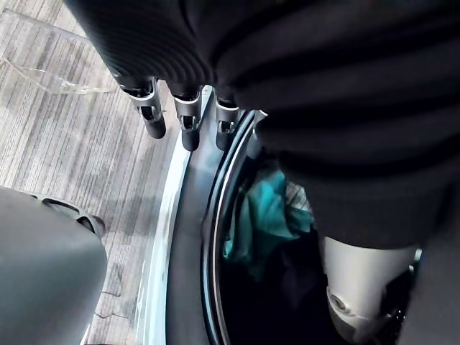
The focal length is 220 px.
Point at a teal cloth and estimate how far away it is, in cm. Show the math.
Position in the image: (264, 223)
Edge pixels: (225, 258), (285, 199)
Size in the image = √((285 − 225)² + (258 − 199)²) = 84 px
Real size ≈ 13.0 cm
Distance from the camera = focal length × real size ÷ size in the image = 220 × 13.0 ÷ 84 = 34.0 cm
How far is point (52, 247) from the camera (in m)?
0.131
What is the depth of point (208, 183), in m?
0.298
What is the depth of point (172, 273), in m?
0.259
